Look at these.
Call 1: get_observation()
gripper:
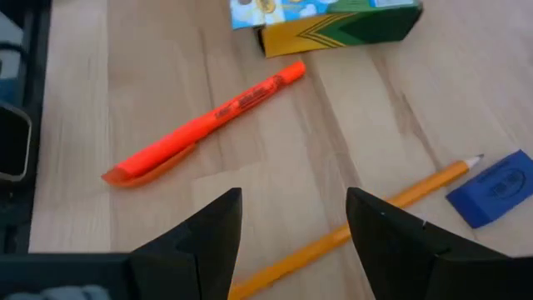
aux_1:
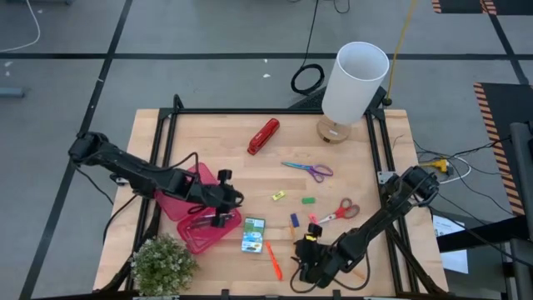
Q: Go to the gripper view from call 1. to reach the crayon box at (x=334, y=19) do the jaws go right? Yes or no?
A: Yes
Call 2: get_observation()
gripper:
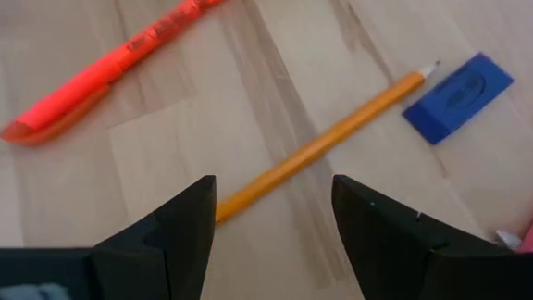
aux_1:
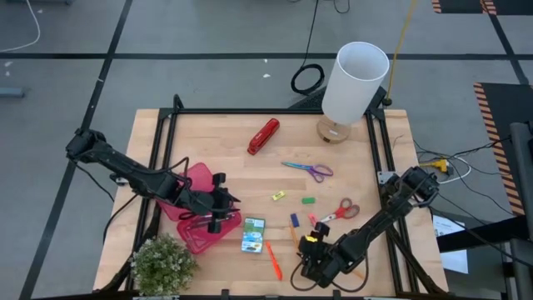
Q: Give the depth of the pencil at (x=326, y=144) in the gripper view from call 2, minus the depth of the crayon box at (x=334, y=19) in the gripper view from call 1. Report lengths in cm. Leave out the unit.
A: -2.8
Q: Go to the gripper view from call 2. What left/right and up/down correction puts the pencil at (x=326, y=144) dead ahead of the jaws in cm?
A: right: 2.7, up: 0.3
